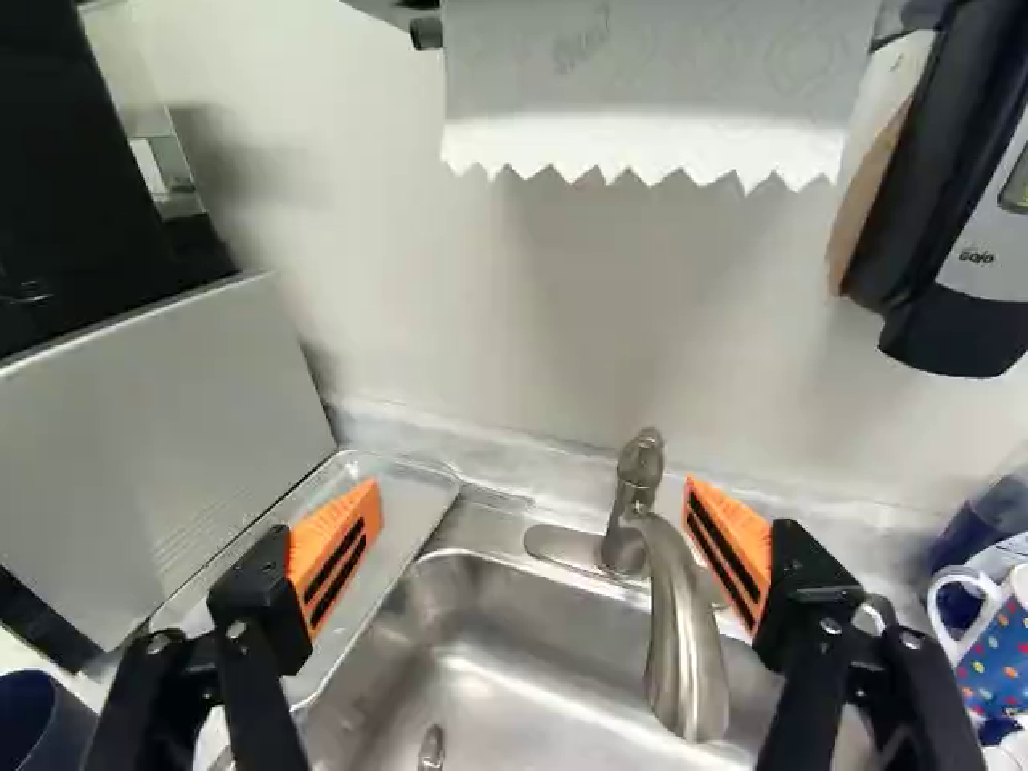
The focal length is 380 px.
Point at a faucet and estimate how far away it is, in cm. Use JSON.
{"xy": [686, 683], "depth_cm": 22.1}
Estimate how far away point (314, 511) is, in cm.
55.8
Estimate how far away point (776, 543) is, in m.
0.125
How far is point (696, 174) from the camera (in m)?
0.182
